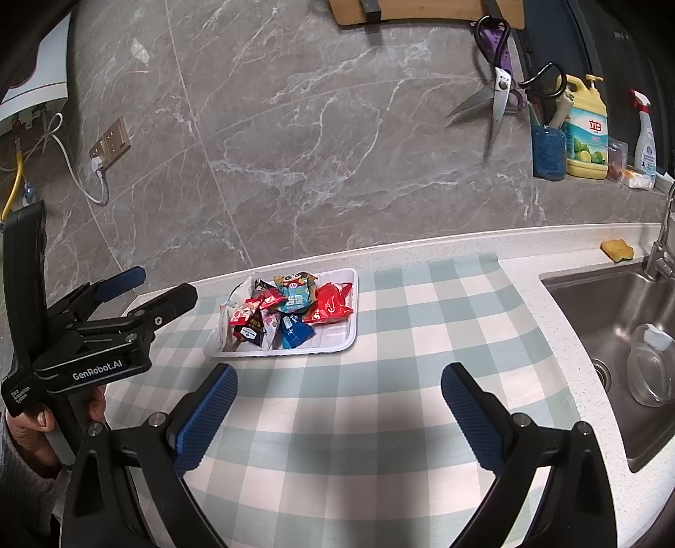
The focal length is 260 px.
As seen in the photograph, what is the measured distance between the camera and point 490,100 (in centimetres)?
27.5

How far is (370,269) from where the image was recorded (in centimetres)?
49.8

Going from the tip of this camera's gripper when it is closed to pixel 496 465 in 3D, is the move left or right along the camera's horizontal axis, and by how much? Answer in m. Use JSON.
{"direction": "right", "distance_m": 0.043}

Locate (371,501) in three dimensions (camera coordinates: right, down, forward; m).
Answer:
(0.032, 0.212, 0.197)

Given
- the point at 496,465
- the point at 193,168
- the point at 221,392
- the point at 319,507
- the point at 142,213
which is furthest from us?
the point at 142,213

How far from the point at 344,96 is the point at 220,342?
466mm

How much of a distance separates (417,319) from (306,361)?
18.0 centimetres

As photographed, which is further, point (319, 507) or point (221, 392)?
point (319, 507)

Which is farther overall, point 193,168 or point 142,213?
point 142,213

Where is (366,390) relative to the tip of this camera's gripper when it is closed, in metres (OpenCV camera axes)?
(0.034, 0.089, 0.183)

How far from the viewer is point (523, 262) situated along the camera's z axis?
42.5cm

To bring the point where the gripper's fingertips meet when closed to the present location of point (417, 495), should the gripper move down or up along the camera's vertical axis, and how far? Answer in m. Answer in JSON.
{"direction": "down", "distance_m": 0.166}

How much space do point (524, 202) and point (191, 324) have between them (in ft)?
2.482

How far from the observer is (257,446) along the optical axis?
0.901 ft

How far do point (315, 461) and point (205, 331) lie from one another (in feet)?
1.233

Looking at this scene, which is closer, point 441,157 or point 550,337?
point 550,337

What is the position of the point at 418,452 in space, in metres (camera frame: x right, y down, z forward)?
(0.085, 0.172, 0.230)

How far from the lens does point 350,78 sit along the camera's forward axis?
0.982 feet

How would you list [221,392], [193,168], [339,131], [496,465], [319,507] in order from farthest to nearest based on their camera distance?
1. [193,168]
2. [339,131]
3. [319,507]
4. [221,392]
5. [496,465]

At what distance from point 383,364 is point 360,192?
284 mm

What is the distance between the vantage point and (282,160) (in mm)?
396

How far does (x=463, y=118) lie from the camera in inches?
12.41

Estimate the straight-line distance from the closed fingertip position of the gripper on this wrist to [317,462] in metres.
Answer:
0.197

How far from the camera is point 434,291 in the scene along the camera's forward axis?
0.424 m

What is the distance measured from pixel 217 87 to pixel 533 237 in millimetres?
657

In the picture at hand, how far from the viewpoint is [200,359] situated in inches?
16.90

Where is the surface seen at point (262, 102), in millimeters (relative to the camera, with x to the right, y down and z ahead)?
(-126, -311, 328)
